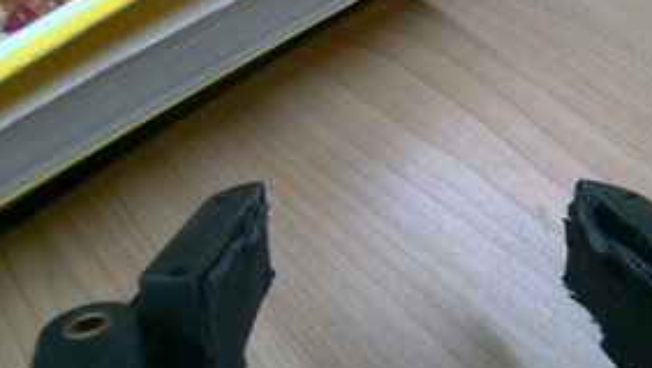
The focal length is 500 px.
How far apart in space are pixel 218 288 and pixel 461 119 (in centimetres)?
10.7

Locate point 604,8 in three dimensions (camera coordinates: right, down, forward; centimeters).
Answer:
(10.4, -6.6, 17.7)

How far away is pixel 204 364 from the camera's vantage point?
69mm

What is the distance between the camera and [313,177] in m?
0.147

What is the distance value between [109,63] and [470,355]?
0.331ft

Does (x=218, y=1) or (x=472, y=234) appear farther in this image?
(x=472, y=234)

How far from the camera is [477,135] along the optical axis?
151mm

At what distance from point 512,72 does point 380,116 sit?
0.048m

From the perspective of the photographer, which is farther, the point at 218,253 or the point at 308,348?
the point at 308,348

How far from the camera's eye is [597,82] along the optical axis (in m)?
0.159

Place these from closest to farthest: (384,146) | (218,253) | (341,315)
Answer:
(218,253)
(341,315)
(384,146)

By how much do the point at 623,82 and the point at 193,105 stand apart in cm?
14.1

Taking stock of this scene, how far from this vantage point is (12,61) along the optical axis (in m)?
0.089

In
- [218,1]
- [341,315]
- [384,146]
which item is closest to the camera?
[218,1]

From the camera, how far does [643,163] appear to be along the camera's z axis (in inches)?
5.60

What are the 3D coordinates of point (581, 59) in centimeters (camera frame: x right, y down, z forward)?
(8.8, -4.3, 16.4)

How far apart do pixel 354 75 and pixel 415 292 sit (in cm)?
7.6

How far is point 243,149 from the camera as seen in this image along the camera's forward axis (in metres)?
0.154

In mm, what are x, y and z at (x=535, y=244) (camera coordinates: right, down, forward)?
(57, 16, 132)

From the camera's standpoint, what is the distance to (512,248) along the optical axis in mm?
132

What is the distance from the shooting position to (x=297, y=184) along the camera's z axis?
0.146 meters

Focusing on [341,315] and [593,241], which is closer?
[593,241]
